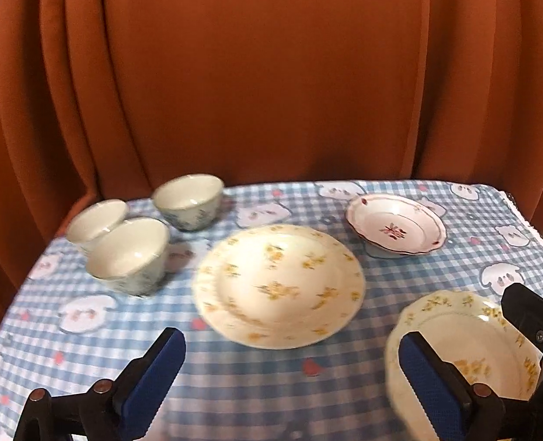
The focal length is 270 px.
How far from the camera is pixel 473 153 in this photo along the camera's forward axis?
54.0 centimetres

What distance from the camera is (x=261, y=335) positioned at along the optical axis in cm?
24.6

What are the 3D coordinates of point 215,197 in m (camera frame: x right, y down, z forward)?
(-0.089, -0.037, 0.420)

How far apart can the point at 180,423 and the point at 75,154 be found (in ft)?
1.742

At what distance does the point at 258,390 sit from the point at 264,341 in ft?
0.173

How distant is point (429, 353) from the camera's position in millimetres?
79

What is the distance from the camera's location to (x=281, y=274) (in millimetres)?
353

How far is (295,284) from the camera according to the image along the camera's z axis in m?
0.335

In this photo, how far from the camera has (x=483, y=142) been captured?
52.0 centimetres

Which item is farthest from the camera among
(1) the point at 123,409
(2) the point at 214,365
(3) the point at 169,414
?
(2) the point at 214,365

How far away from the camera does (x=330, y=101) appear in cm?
47.4

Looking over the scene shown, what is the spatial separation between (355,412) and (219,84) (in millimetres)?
529

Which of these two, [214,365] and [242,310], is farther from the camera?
[242,310]

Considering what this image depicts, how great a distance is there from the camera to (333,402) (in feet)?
0.690

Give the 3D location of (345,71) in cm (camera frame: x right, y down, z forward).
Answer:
(13.1, -28.5, 43.4)

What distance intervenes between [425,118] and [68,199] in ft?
2.893

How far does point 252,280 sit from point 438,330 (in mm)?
243

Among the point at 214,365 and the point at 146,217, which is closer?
the point at 214,365

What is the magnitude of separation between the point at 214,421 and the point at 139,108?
1.726 ft

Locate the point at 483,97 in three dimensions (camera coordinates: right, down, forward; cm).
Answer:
(49.5, -32.4, 44.8)

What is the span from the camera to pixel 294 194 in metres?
0.552

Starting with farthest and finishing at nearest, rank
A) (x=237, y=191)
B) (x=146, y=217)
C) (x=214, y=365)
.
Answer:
1. (x=237, y=191)
2. (x=146, y=217)
3. (x=214, y=365)

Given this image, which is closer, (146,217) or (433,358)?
(433,358)
